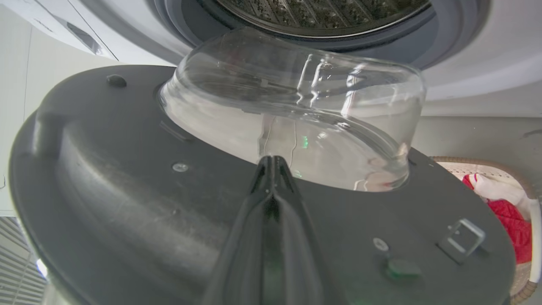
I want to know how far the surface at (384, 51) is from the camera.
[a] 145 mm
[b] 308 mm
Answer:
b
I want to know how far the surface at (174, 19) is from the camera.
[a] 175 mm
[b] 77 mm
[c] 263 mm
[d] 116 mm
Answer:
c
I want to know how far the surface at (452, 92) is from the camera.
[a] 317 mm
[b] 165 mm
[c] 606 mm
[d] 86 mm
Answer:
a
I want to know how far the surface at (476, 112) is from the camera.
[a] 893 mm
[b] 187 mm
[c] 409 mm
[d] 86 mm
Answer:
c
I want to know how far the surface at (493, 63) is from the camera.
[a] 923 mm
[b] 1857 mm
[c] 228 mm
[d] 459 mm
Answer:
c
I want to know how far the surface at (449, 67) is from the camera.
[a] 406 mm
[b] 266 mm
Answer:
b
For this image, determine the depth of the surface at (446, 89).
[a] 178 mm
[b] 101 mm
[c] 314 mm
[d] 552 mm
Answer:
c
